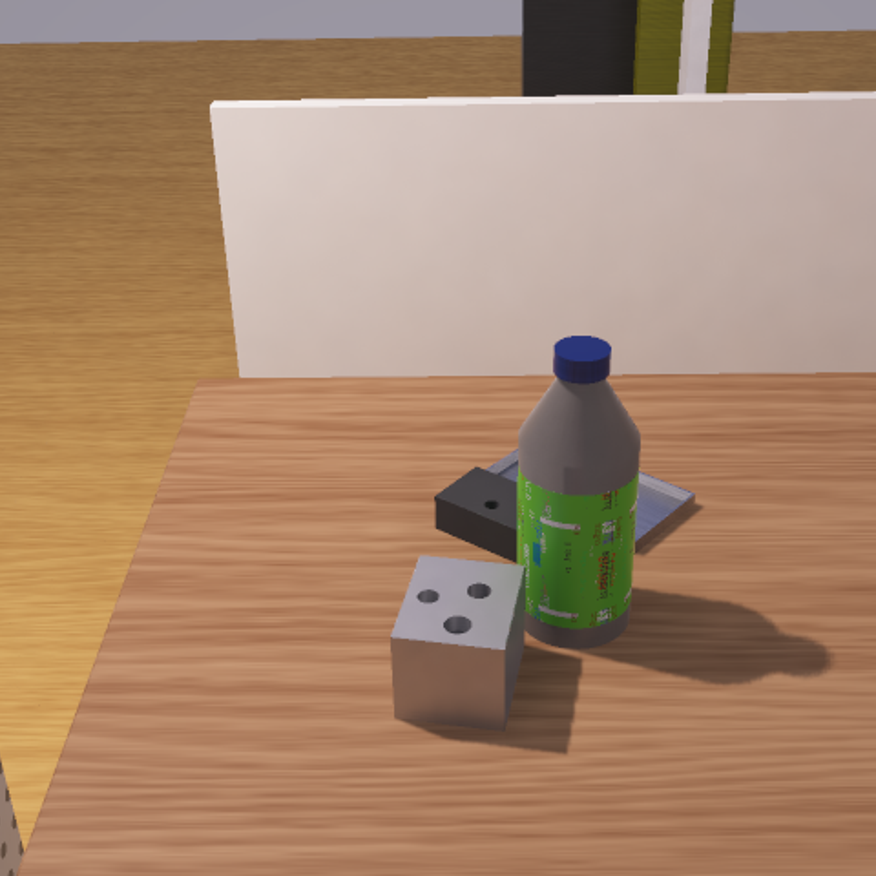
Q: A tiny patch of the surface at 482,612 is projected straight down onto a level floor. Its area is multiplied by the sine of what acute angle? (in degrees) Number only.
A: 90
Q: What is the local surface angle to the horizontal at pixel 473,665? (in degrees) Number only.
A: 90
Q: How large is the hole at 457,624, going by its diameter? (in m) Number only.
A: 0.015
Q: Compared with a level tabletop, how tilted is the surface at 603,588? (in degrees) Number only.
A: 90
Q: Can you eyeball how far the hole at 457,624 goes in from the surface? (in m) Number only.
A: 0.010
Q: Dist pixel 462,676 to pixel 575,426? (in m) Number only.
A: 0.142
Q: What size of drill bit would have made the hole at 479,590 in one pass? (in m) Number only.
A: 0.013
